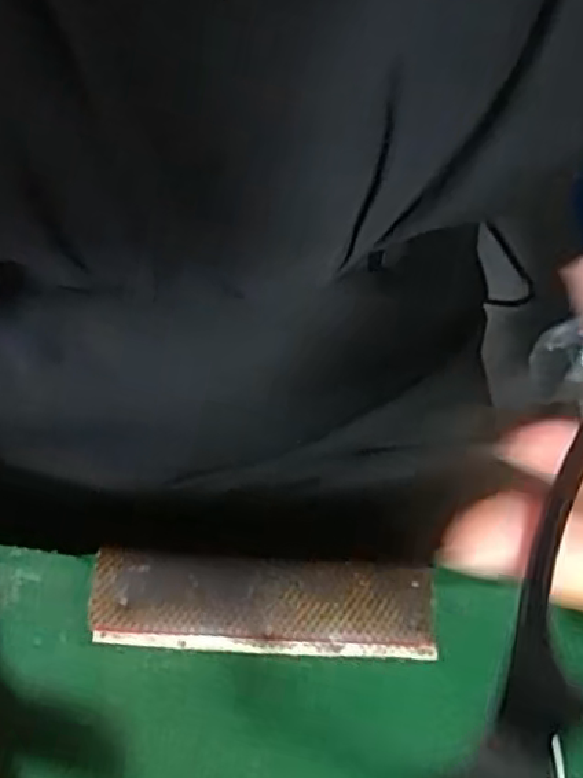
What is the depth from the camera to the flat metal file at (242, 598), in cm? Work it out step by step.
Edge pixels: (89, 597), (434, 617)
Actual size across the view ≈ 12.1 cm
Apparent size = √((434 − 89)² + (617 − 597)²) = 346 px
Focal length ≈ 850 px
Distance = focal length × actual size / apparent size = 850 × 12.1 / 346 = 29.7 cm
